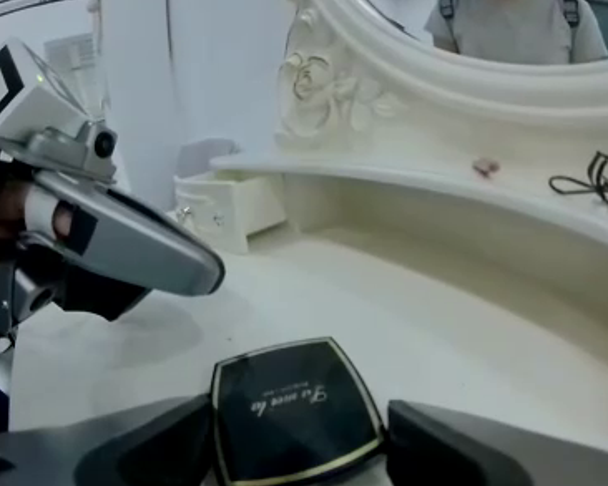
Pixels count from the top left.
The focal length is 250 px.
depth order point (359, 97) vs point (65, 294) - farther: point (359, 97)
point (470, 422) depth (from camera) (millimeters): 60
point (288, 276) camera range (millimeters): 225
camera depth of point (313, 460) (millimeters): 74
